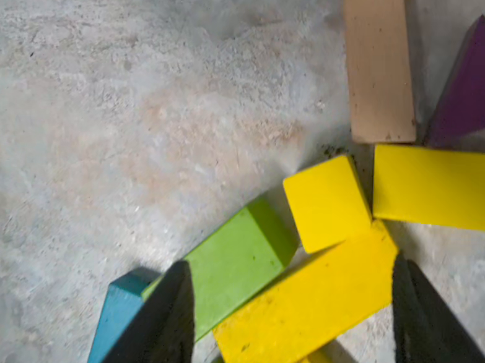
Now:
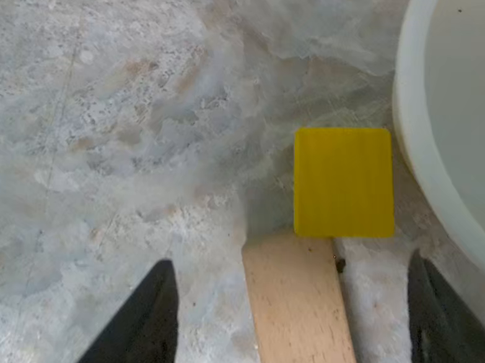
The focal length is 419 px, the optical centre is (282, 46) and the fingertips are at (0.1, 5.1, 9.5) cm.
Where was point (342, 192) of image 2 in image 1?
out of view
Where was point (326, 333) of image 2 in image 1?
[389, 3]
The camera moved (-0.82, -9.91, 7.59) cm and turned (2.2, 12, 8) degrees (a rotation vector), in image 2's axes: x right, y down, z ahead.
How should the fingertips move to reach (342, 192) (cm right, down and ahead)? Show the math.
Same point in image 1: out of view, so can't triangulate
Depth by eye ≈ 12.4 cm
Right of the camera ≈ 1.8 cm
Down from the camera ≈ 4.0 cm
Offset = (right, down, depth) - fingertips = (1.8, 4.0, 12.4) - (0.1, 5.1, 9.5) = (1.7, -1.1, 2.9) cm
Between the fingers? no
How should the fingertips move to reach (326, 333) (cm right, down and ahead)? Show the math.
Same point in image 1: (389, 3)
Lens distortion: small
With the camera's turn undone = (389, 3) rotated by (-2.2, -12, -8) degrees = (293, 12)
Disparity in y = 12 - 333 = -321 px
Pixels from centre = 12 - 46 = -34 px
Depth = (focal length × move down - pixels from centre × move ahead) / disparity = (419 × (-9.91) - (-34) × 7.59) / (-321) = (-4152.29 - (-258.06)) / (-321) = -3894.23 / (-321) = 12.1 cm
Right of the camera ≈ 1.3 cm
Down from the camera ≈ 7.8 cm
Offset = (right, down, depth) - fingertips = (1.3, 7.8, 12.1) - (0.1, 5.1, 9.5) = (1.2, 2.7, 2.6) cm
Between the fingers? no
